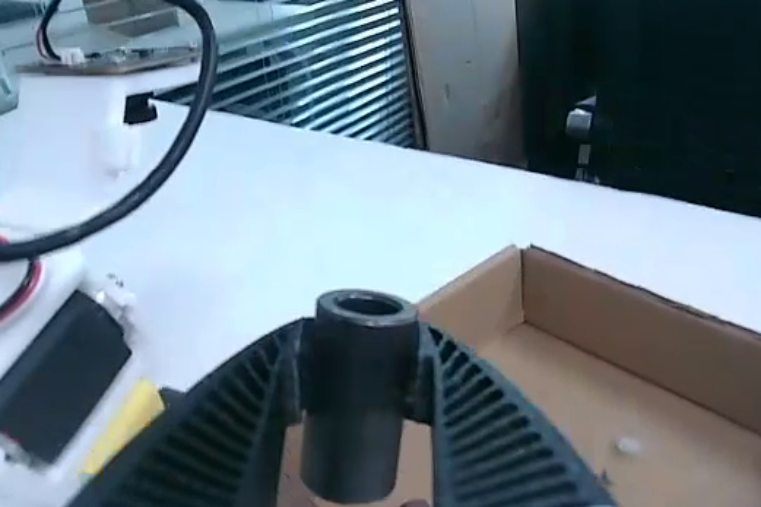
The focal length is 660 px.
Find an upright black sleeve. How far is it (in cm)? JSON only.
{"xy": [358, 393], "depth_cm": 11.9}
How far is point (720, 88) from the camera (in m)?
0.65
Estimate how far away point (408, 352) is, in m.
0.12
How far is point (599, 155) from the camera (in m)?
0.76
